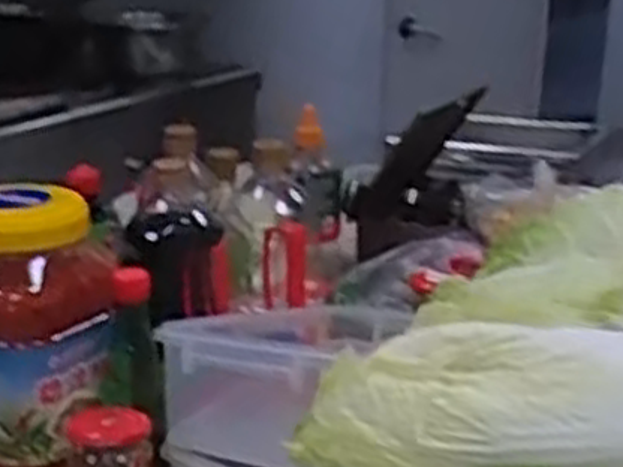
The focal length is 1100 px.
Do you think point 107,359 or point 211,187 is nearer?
point 107,359

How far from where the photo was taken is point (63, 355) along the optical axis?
86.2cm

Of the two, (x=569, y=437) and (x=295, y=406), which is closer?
(x=569, y=437)

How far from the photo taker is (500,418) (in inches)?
23.87

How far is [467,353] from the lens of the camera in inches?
25.36

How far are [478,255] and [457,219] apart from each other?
10.4 centimetres

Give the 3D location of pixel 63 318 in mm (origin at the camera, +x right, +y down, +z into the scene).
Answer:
(-195, 66, 852)

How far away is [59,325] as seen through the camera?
0.854 metres

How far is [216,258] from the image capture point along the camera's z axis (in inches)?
39.63

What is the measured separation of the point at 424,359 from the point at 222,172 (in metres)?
0.621

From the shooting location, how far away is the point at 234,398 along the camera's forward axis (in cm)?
82.6

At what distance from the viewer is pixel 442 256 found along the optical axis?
1.239 meters

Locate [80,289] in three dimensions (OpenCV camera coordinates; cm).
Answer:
(-18.1, 4.4, 84.9)

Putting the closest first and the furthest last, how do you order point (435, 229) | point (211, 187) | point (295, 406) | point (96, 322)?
point (295, 406)
point (96, 322)
point (211, 187)
point (435, 229)

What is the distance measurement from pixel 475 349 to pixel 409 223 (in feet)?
2.223

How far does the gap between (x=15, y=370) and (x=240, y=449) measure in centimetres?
18.6

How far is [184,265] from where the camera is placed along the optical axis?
40.60 inches

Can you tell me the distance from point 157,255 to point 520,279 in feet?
1.359

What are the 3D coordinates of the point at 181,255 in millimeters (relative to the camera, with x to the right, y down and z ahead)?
(-121, 20, 1023)

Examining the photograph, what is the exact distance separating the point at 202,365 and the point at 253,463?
0.083 meters

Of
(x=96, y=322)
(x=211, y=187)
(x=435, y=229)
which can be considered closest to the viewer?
(x=96, y=322)

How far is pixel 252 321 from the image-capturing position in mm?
1029

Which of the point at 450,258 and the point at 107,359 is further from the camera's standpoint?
the point at 450,258
